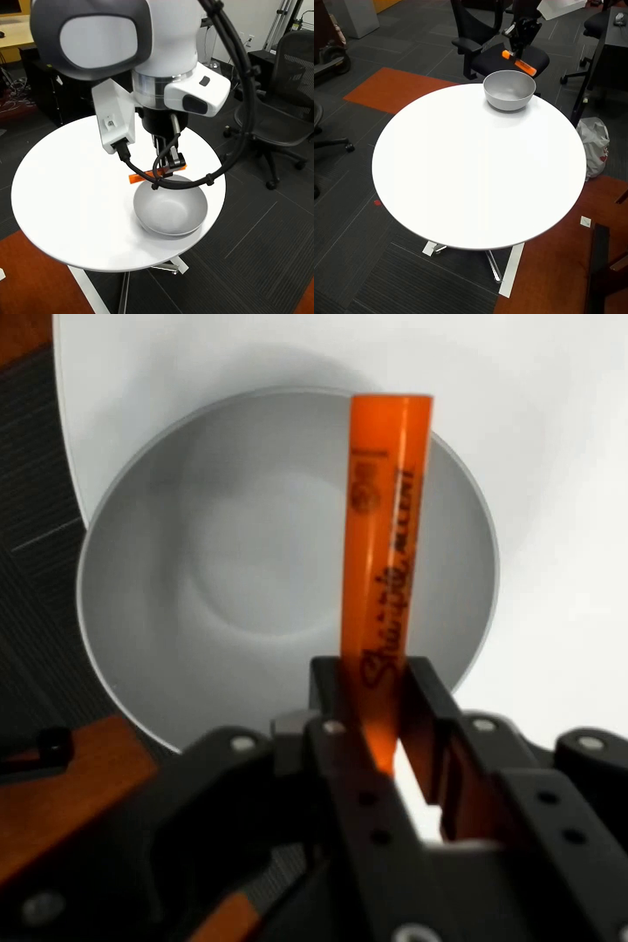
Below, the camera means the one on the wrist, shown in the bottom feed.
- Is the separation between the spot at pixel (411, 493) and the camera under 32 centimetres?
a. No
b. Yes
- b
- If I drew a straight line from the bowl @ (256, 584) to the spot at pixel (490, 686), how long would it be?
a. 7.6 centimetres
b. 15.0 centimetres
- b
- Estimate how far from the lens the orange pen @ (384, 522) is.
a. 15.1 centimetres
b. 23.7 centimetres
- a
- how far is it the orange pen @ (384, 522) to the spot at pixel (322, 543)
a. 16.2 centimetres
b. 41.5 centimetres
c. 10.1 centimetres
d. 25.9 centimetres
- a
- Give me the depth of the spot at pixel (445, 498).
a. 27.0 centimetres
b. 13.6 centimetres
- a
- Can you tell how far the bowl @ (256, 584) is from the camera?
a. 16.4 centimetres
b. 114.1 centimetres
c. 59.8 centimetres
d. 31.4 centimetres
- d
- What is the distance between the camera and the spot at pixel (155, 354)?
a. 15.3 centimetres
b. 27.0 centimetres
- b
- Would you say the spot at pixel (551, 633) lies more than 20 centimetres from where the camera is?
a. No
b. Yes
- b
